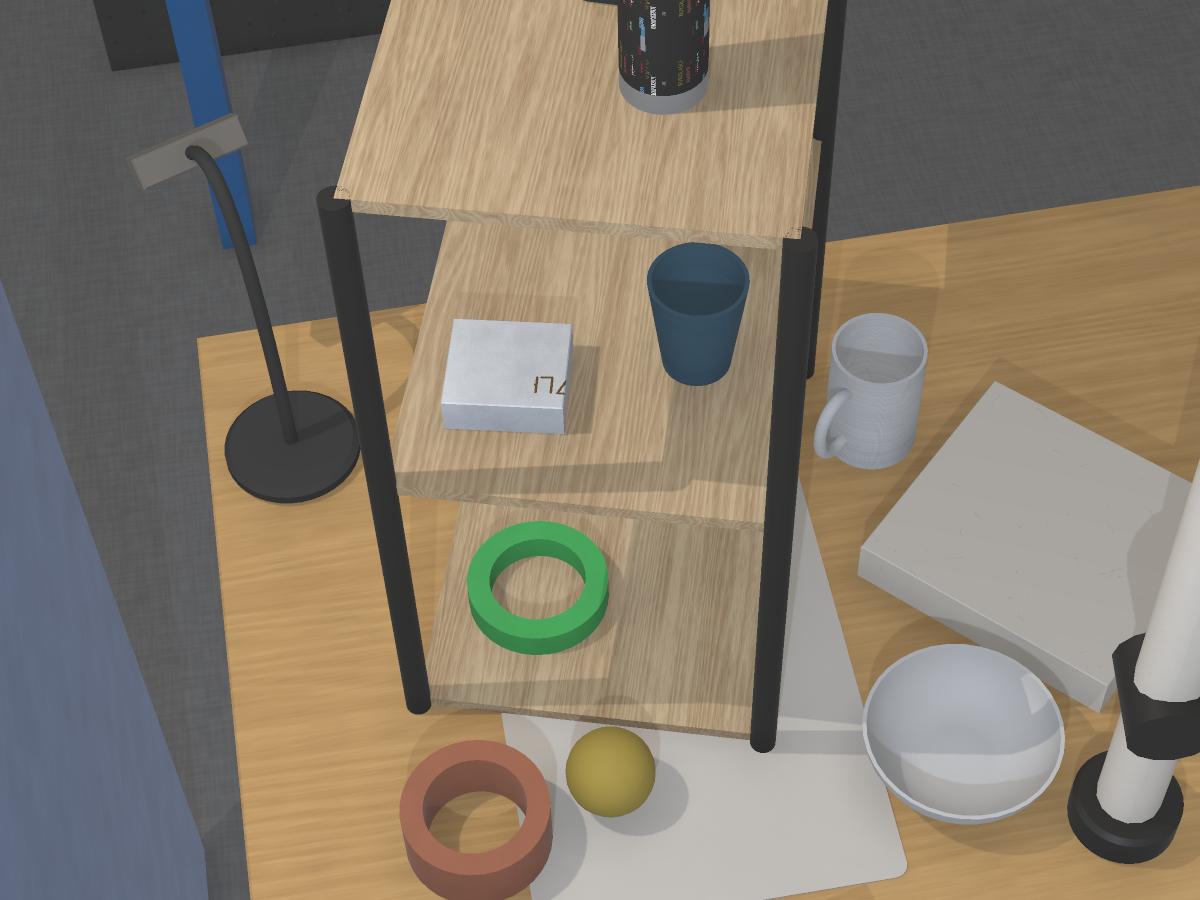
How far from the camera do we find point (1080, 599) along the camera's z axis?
67.03 inches

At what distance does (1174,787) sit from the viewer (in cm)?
161.0

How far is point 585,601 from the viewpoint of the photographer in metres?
1.718

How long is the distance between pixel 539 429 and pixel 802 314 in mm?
285

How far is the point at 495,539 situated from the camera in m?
1.755

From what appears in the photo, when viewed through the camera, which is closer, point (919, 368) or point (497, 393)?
point (497, 393)

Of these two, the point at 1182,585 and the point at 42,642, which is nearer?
the point at 1182,585

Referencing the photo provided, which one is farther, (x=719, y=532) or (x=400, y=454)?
(x=719, y=532)

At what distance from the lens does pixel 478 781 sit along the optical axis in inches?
64.77

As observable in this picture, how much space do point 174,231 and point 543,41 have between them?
2.065 metres

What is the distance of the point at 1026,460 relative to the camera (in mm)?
1785

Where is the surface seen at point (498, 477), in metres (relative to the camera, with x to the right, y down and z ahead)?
(-0.068, 0.018, 1.478)

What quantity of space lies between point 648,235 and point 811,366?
65.6 cm

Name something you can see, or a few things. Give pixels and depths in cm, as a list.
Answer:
- bowl [963,733]: 167.4 cm
- ball [610,771]: 159.5 cm

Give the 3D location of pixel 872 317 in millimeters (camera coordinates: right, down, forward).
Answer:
(222, -108, 1792)

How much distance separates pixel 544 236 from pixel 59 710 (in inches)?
22.82

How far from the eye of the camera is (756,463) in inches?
58.30

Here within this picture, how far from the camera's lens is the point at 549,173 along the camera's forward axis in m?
1.265
